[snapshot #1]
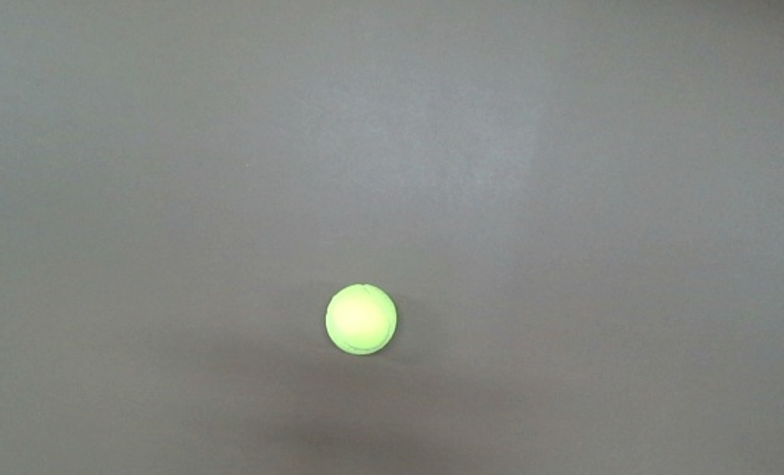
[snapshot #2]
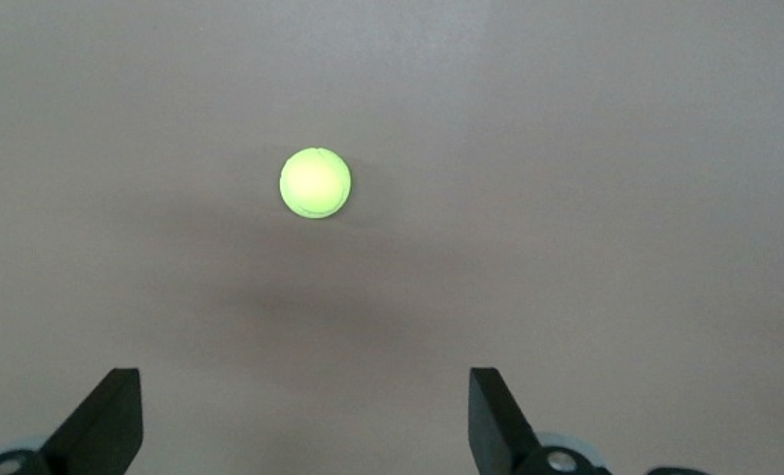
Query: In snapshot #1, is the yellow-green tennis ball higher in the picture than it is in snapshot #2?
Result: No
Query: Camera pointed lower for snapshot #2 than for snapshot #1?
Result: Yes
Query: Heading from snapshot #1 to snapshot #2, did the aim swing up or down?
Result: Down
